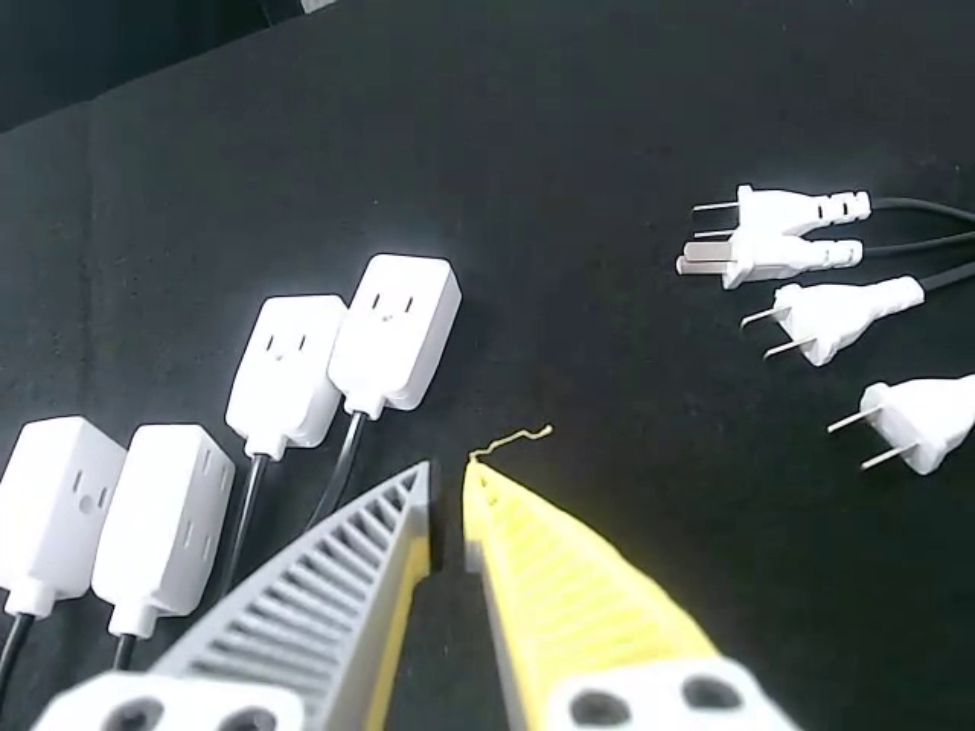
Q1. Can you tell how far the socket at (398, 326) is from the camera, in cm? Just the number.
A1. 23.4

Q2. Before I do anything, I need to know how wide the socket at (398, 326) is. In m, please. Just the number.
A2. 0.035

